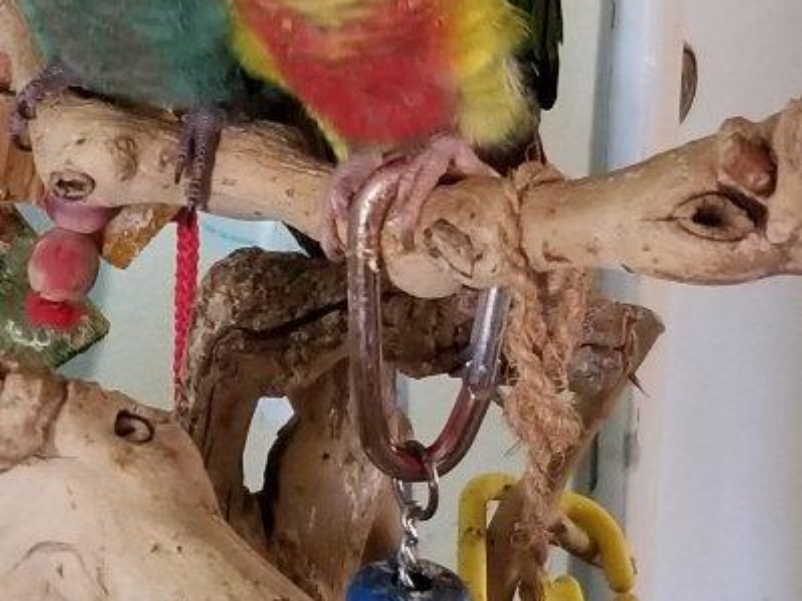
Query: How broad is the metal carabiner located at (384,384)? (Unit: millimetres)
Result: Roughly 31 millimetres
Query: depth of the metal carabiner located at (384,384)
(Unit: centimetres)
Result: Roughly 40.5 centimetres
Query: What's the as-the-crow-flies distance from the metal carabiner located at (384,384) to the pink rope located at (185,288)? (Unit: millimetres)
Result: Roughly 57 millimetres
